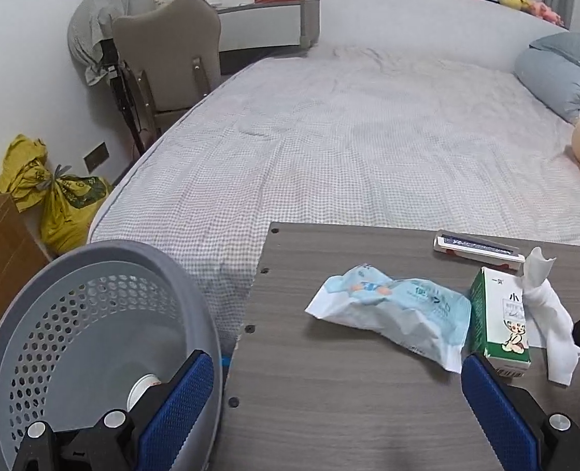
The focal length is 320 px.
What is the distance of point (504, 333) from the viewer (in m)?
0.168

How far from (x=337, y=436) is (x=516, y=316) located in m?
0.148

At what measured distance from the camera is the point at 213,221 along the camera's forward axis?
467 mm

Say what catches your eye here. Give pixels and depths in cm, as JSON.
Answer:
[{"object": "grey basket", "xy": [79, 333], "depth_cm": 29.6}]

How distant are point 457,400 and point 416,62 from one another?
1.416 m

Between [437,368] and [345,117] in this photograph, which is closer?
[437,368]

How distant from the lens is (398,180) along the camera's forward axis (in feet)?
1.658

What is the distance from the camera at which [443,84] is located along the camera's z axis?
953mm

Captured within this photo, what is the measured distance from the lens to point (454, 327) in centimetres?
19.0

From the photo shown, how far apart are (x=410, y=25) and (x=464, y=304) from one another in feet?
5.347

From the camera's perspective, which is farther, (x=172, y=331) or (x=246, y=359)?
(x=172, y=331)

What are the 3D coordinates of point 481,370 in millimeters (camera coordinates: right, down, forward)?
(61, 43, 83)

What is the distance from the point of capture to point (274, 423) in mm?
174

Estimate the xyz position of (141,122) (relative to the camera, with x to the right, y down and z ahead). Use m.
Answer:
(-0.720, -0.543, 1.335)

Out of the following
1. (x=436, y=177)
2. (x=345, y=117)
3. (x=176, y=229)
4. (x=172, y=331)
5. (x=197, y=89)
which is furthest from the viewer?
(x=197, y=89)

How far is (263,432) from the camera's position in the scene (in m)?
0.171

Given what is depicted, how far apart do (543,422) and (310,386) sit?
0.157m

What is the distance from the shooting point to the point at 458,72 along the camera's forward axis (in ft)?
3.674
